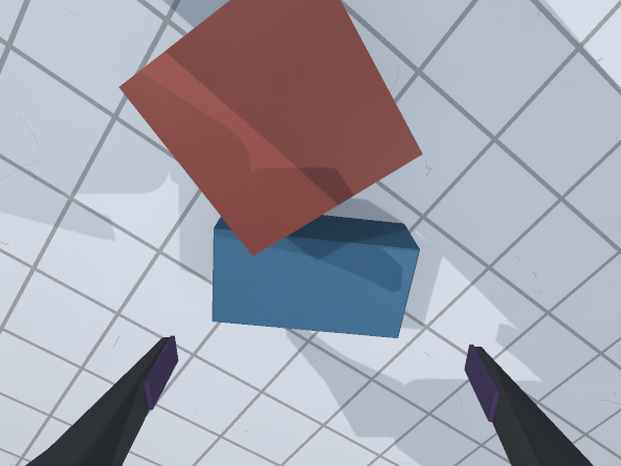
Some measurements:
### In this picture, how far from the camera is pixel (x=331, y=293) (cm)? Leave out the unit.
16.0

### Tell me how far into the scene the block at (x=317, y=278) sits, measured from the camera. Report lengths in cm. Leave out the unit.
15.7

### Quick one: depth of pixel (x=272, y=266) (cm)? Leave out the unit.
15.5

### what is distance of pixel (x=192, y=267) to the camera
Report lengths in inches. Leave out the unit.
7.4

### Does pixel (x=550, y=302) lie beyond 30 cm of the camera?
no

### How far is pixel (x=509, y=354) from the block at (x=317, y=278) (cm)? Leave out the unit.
12.7

